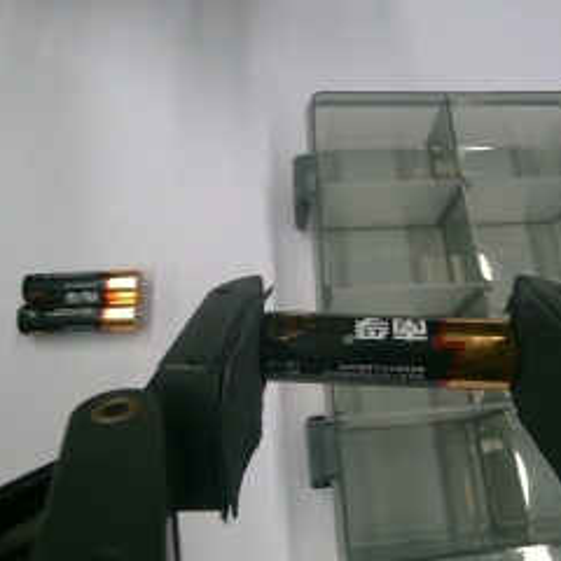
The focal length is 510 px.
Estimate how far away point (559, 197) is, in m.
0.242
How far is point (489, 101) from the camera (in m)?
0.244
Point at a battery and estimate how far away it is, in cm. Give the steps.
Pixel: (379, 349)
Opposite edges: (386, 384), (387, 319)
Size in the image = sqrt((387 - 386)^2 + (384 - 319)^2) = 65 px
Real size: about 1.1 cm
Depth = focal length * real size / size in the image = 510 * 1.1 / 65 = 8.6 cm
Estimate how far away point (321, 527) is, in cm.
20.8
